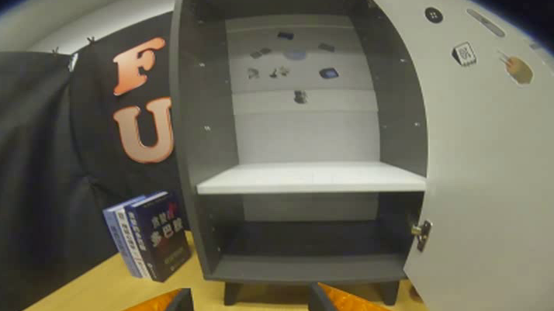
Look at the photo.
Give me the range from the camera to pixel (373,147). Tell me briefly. From the viewpoint of this photo, pixel (373,147) is 73.6 cm away.
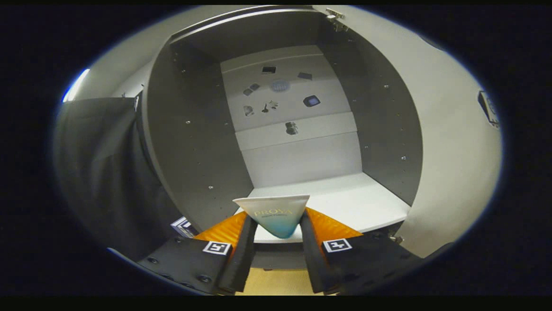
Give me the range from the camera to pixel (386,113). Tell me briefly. From the viewpoint of this photo, pixel (386,113) is 23.6 cm away.
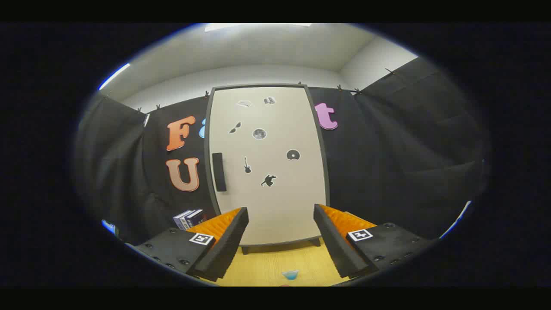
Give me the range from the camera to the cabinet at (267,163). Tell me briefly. From the viewpoint of this photo, the cabinet at (267,163) is 44.5 cm away.
